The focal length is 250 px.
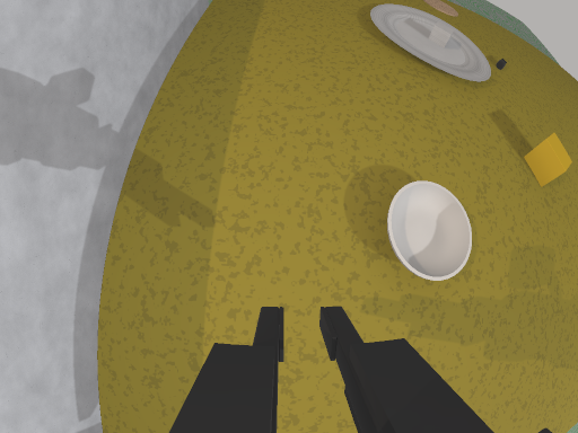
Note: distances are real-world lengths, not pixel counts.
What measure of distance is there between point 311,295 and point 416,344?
0.331ft

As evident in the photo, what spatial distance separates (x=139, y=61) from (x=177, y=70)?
0.149 m

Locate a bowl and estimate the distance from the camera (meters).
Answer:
(429, 230), 0.206 meters

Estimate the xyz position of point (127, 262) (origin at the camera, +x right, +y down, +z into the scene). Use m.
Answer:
(-0.143, 0.040, 0.191)

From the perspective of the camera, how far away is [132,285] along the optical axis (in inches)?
7.27

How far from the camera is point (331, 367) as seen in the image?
0.559ft

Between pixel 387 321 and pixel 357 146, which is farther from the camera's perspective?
pixel 357 146

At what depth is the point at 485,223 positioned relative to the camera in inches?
8.45

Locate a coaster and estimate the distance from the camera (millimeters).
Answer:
(441, 7), 408 millimeters

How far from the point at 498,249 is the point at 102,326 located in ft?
1.299

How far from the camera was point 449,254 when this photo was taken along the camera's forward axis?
0.194 meters

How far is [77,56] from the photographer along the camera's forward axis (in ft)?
0.628

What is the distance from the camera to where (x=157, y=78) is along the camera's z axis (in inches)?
15.98

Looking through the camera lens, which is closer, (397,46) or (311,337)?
(311,337)

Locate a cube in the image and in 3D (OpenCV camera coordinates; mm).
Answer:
(548,160), at (353, -76, 212)

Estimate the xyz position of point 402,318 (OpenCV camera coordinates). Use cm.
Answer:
(9.3, 8.4, 18.4)

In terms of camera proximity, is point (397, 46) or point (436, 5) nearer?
point (397, 46)

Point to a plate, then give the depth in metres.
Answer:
(419, 36), 0.325 metres

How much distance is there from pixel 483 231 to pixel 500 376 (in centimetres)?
15.7

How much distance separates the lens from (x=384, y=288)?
192 mm

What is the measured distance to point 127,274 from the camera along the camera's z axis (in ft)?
0.616
